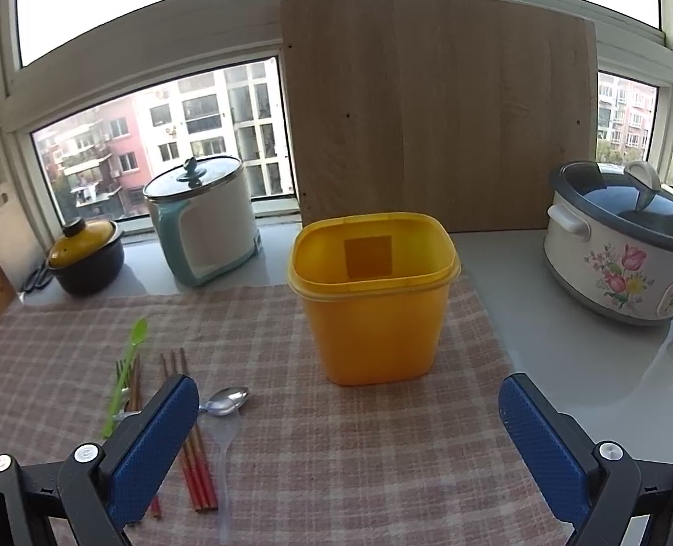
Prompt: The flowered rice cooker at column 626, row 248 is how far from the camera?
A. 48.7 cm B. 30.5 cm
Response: B

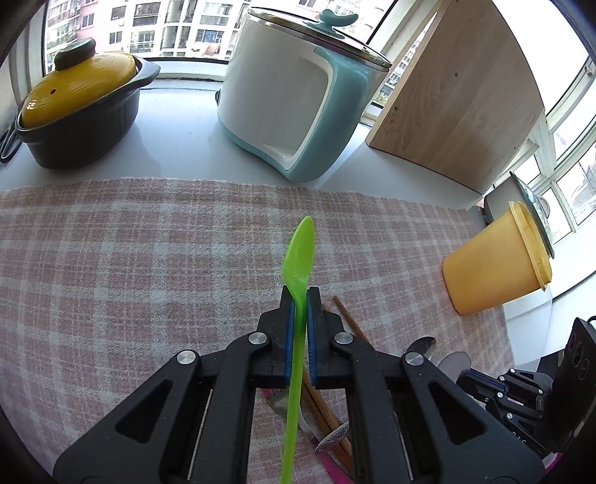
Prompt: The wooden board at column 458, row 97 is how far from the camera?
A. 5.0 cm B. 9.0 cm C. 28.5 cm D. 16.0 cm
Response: C

